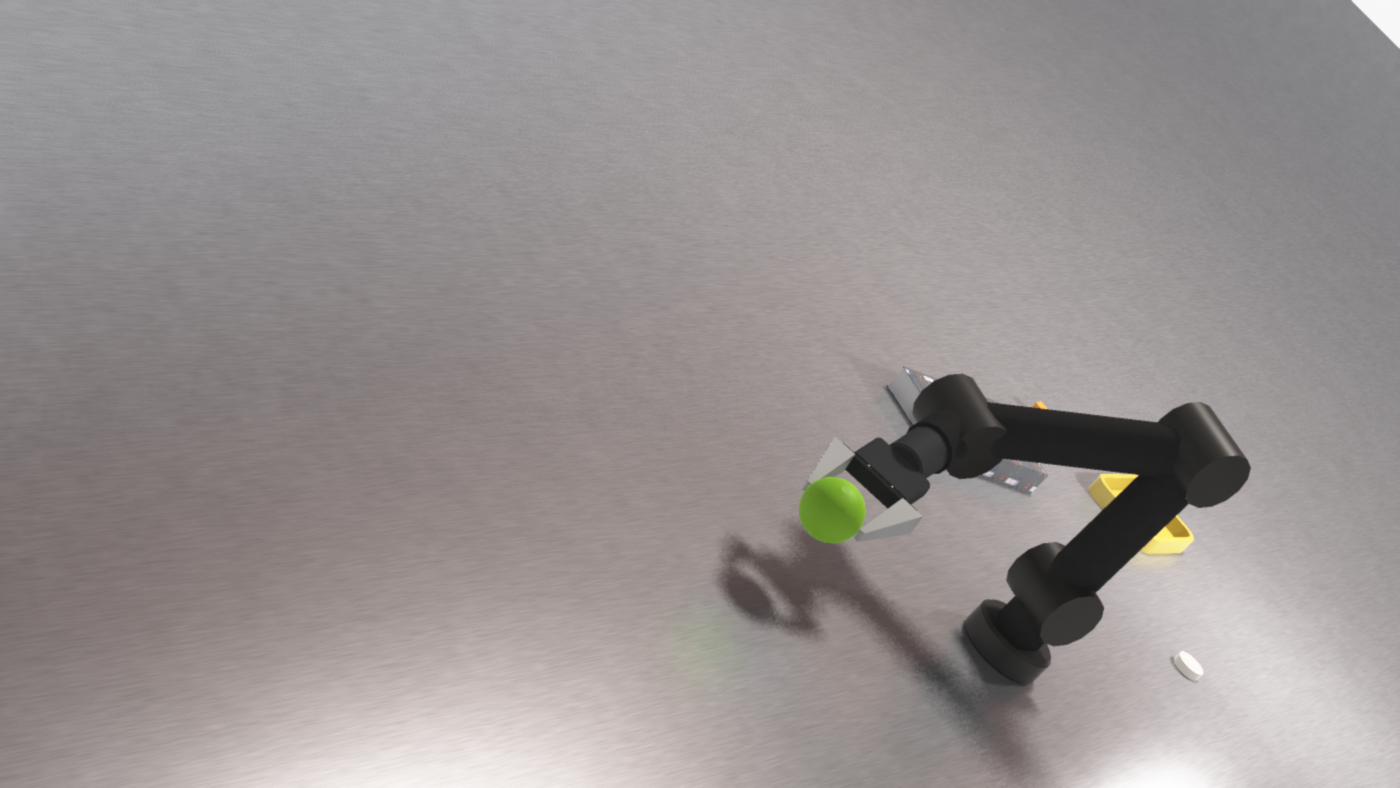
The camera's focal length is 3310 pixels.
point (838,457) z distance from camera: 3.49 metres
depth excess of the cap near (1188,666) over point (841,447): 0.58 metres
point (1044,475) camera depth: 4.17 metres
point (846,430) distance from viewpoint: 3.93 metres
